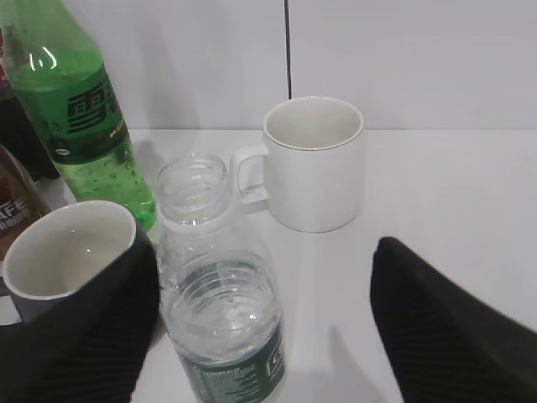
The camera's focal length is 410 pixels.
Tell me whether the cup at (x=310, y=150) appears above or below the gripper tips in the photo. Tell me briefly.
The cup at (x=310, y=150) appears above the gripper tips in the photo.
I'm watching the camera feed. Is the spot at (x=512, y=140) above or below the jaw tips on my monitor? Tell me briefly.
The spot at (x=512, y=140) appears above the jaw tips in the photo.
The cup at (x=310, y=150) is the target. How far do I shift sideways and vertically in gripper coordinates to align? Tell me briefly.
Go 3.5 centimeters right and 2.6 centimeters down.
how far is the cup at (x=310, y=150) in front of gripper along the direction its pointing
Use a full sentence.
Only counting the approach direction, the cup at (x=310, y=150) is forward of the fingertip plane by 17.9 centimeters.
